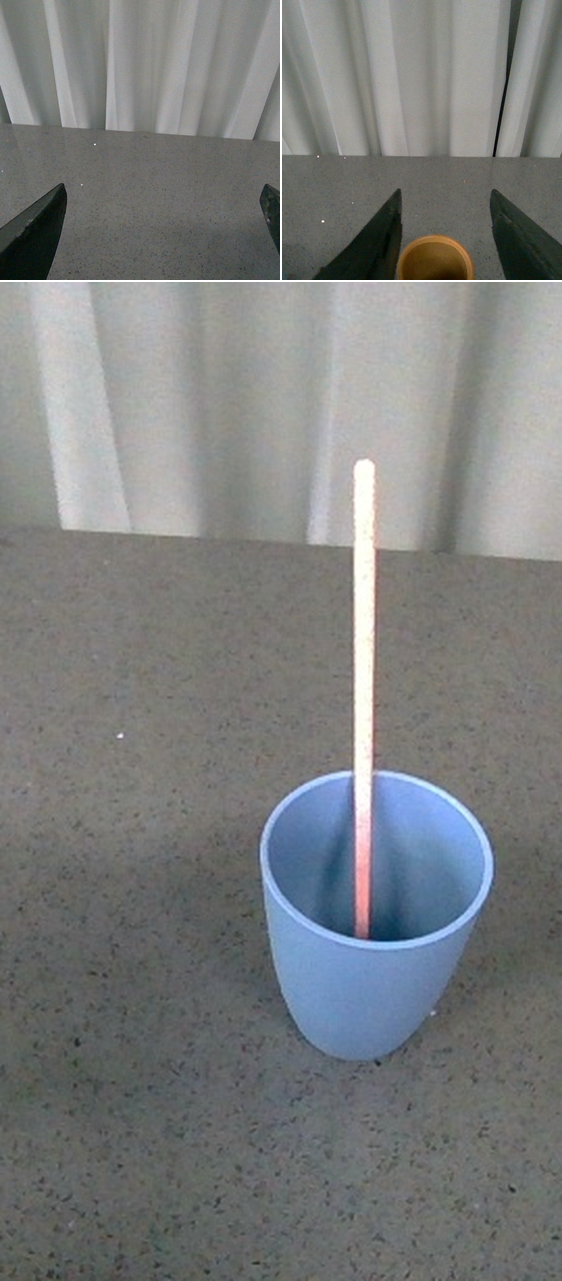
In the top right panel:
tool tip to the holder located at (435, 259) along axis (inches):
4.1
